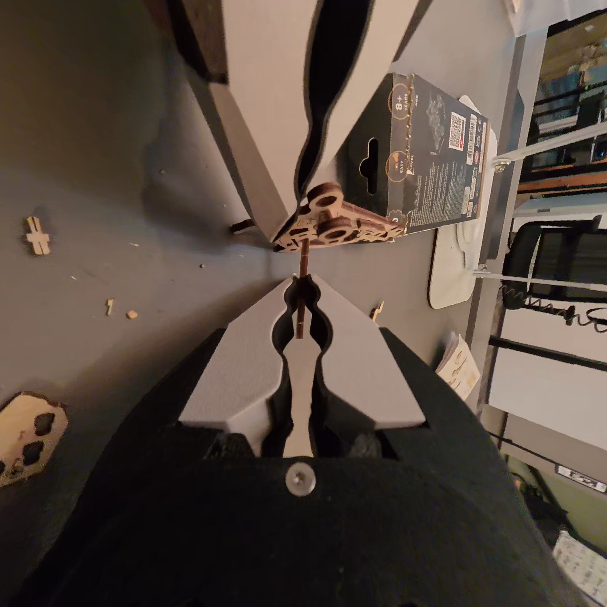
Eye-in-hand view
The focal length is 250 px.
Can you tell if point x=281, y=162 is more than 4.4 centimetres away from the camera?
yes
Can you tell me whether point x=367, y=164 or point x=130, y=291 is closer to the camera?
point x=130, y=291
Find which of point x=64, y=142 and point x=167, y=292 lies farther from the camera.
point x=167, y=292
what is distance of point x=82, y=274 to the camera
8.9 centimetres
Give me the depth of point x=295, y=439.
18.1 centimetres
